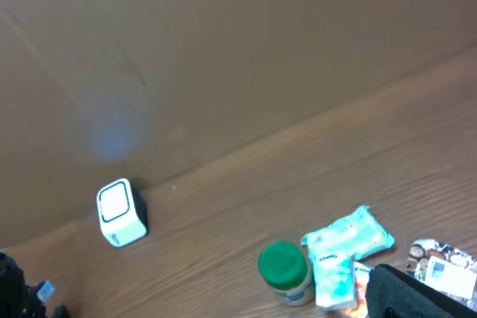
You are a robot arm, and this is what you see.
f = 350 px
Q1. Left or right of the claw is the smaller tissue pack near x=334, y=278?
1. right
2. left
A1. 1

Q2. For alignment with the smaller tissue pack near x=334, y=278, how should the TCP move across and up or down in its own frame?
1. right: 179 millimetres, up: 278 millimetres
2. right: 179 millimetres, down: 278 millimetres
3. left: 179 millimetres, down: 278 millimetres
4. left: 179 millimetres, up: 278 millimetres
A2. 2

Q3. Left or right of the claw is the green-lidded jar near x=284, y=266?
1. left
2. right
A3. 2

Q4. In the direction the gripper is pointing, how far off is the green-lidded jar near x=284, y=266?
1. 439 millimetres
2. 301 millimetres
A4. 2

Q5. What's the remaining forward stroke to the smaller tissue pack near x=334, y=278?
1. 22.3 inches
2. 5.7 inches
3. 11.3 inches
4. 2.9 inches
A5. 3

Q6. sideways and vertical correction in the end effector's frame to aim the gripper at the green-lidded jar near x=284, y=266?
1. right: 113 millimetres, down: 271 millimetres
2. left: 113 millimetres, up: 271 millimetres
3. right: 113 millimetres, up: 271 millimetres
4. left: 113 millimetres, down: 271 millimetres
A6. 1

